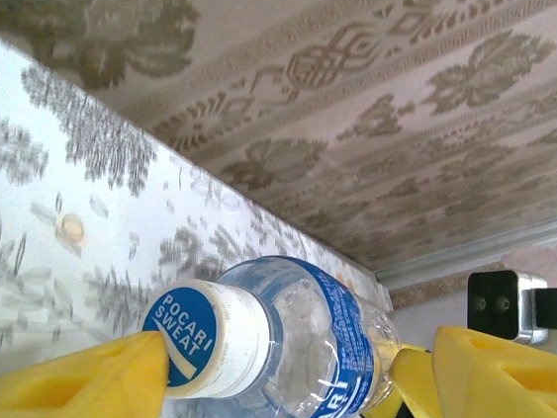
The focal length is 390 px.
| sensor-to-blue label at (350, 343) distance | 126 millimeters |
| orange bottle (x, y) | Not visible |
